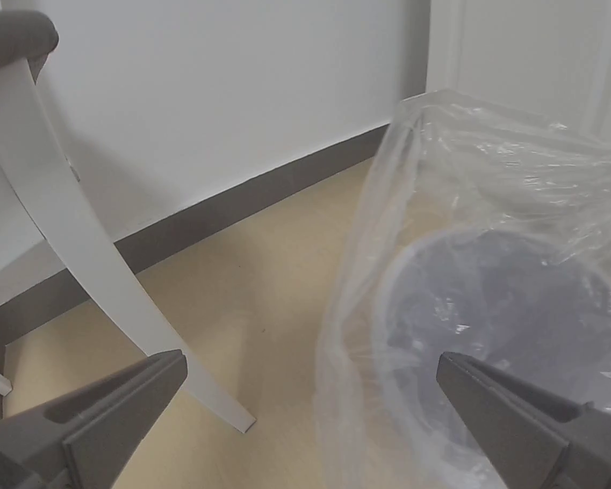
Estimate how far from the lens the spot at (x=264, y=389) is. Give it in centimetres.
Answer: It's roughly 37.8 centimetres from the lens.
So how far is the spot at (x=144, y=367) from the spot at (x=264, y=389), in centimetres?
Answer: Estimated: 34.4 centimetres.
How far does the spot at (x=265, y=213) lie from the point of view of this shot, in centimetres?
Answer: It's roughly 67.7 centimetres from the lens.
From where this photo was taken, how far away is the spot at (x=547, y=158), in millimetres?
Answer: Around 381 millimetres.
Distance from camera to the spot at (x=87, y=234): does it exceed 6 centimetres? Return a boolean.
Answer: true
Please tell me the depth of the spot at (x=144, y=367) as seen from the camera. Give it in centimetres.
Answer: It's 7.9 centimetres away.
